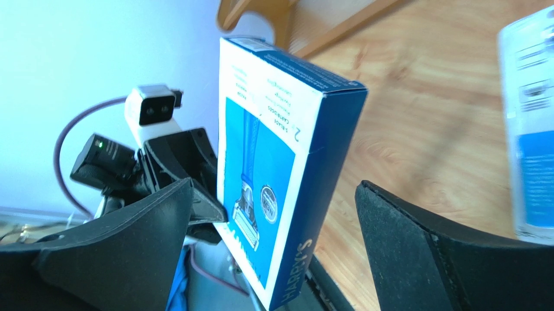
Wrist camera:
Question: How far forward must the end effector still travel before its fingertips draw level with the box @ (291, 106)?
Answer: 0.029 m

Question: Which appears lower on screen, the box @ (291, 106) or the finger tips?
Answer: the finger tips

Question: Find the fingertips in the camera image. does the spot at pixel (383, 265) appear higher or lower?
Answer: lower

